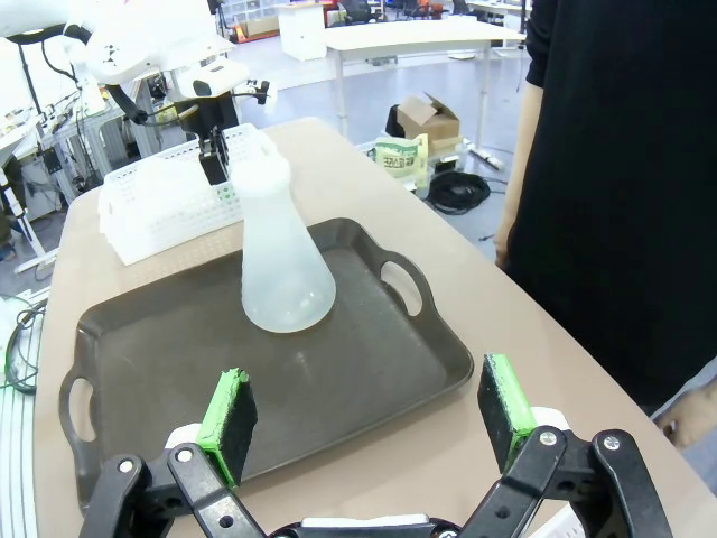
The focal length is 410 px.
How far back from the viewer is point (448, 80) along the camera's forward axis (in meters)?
3.97

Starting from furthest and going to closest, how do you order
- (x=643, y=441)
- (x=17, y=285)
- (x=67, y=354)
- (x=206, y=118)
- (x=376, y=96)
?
(x=376, y=96) → (x=17, y=285) → (x=206, y=118) → (x=67, y=354) → (x=643, y=441)

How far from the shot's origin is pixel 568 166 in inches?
15.81

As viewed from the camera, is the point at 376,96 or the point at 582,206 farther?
the point at 376,96

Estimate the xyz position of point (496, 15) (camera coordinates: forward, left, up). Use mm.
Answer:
(5190, -2152, 4124)

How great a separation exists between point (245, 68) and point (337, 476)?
1.594 ft

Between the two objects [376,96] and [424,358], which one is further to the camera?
[376,96]

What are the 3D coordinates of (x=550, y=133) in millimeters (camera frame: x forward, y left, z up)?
(420, -224, 169)

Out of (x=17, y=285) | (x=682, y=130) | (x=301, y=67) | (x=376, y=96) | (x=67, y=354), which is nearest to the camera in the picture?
(x=682, y=130)

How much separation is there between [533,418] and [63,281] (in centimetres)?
67.3

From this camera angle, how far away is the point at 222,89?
455mm

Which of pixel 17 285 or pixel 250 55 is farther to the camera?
pixel 250 55

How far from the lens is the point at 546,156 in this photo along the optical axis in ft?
1.44

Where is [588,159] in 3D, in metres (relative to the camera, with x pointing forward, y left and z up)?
(0.371, -0.242, 0.125)

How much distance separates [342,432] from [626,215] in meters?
0.35

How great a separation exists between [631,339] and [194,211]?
0.59 m

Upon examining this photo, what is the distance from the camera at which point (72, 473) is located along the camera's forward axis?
30.4 cm

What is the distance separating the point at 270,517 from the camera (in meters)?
0.29

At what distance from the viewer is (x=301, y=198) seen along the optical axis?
627 millimetres

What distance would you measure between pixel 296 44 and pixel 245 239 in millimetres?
5190

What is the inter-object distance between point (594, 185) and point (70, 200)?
105.32 inches

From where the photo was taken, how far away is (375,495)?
0.976ft

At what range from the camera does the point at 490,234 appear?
1.95m
